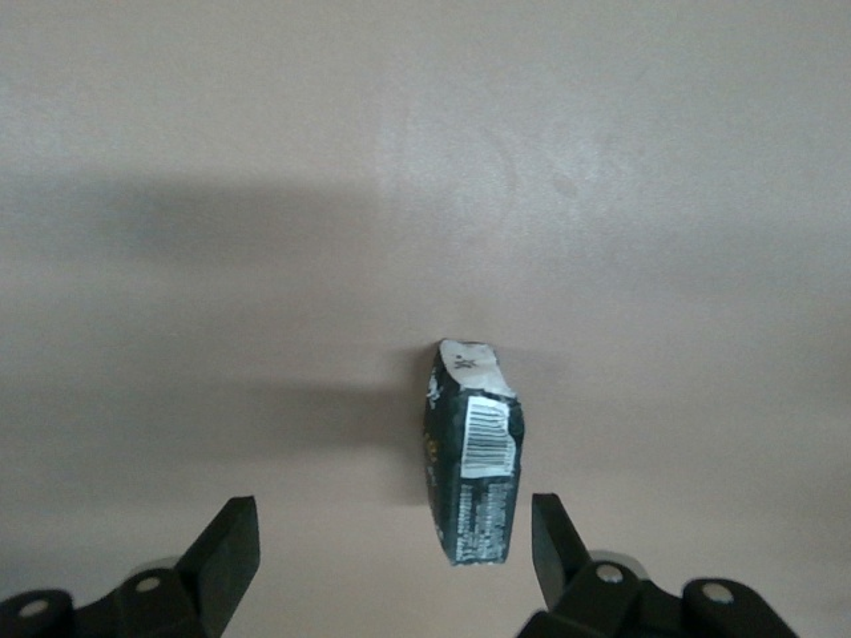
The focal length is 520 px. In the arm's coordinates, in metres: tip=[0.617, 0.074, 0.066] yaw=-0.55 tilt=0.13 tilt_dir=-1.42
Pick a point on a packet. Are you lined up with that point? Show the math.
Packet: at (472, 465)
Spot straight below the gripper: (390, 424)
Error right in the picture ≈ 0.028 m
Error up in the picture ≈ 0.006 m (as if seen from straight overhead; perspective puts the point's pixel below the landing spot)
Picture right, in the arm's axes = (cos(yaw), sin(yaw)) = (cos(-0.55), sin(-0.55)) = (0.853, -0.523)
Picture up, in the arm's axes = (-sin(yaw), cos(yaw)) = (0.523, 0.853)
Move = error right × picture right + error up × picture up = 0.028 × (0.853, -0.523) + 0.006 × (0.523, 0.853) = (0.027, -0.010) m
Target = tip + move = (0.617, 0.074) + (0.027, -0.010) = (0.644, 0.064) m
Distance to move = √(0.027² + (-0.010)²) = 0.029 m
Lined up (within 0.02 m)? 0.029 ≥ 0.02, so no
